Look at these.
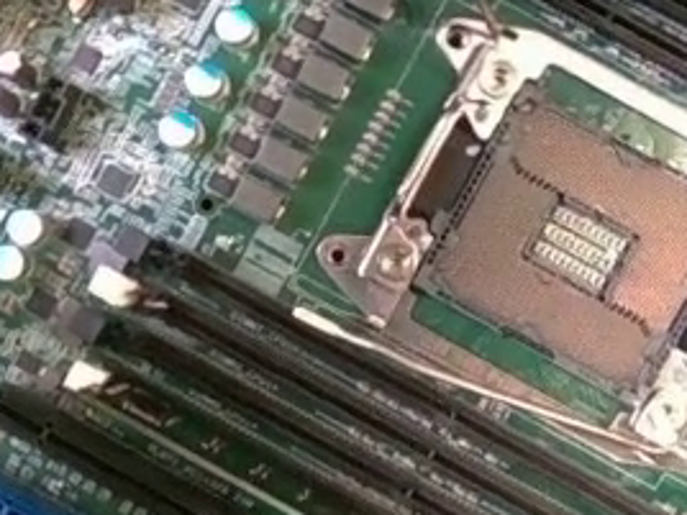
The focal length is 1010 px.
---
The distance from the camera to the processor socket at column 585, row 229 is 0.230 m.
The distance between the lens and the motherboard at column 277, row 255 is 0.233 m.
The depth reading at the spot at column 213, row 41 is 0.235 m.
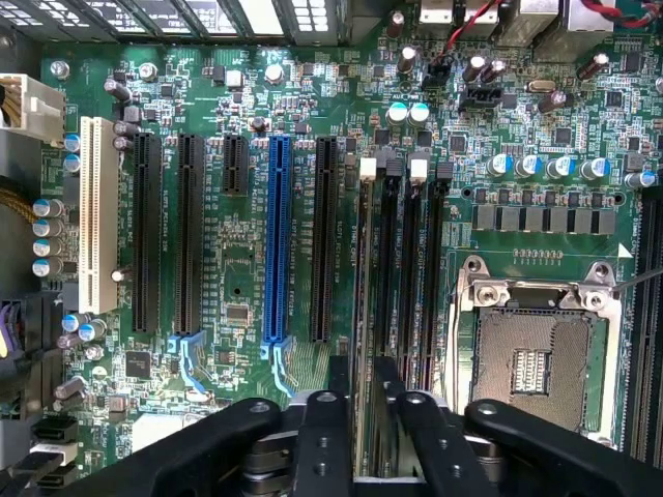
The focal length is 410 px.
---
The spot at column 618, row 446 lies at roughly 0.183 m from the camera.
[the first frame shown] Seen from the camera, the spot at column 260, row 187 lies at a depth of 0.227 m.
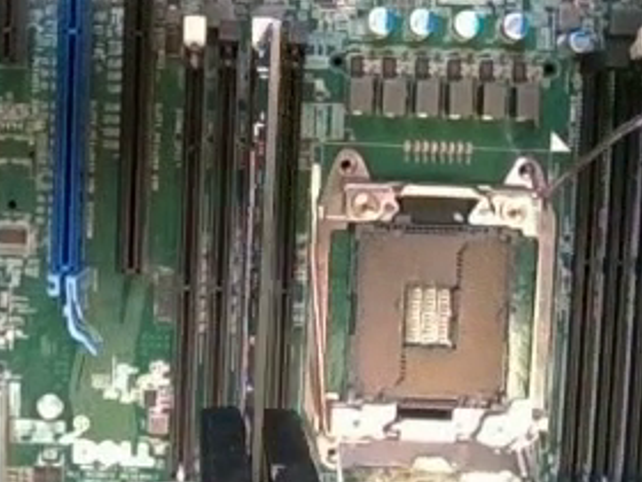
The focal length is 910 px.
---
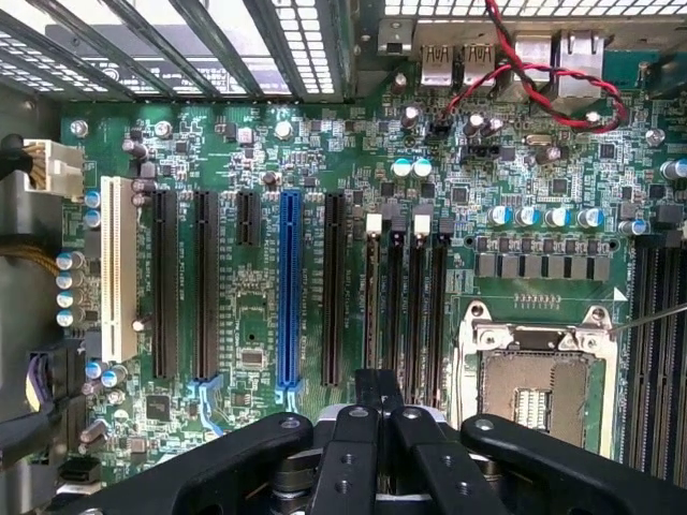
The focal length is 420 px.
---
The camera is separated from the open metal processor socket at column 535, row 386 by 0.198 m.
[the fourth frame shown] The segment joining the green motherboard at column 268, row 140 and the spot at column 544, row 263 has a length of 0.141 m.
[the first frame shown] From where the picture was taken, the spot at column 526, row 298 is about 0.229 m away.
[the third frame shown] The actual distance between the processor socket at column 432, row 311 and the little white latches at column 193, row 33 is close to 0.116 m.
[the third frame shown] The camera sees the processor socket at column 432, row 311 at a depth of 0.298 m.
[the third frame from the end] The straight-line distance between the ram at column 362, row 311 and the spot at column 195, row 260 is 0.079 m.
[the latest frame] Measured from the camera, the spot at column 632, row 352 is 0.197 m away.
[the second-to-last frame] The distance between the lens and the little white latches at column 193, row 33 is 0.262 m.
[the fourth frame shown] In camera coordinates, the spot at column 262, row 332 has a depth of 0.205 m.
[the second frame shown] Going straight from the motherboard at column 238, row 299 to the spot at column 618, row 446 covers 0.186 m.
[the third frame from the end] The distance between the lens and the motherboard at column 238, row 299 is 0.189 m.
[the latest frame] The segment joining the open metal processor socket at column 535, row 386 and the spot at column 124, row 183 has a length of 0.213 m.
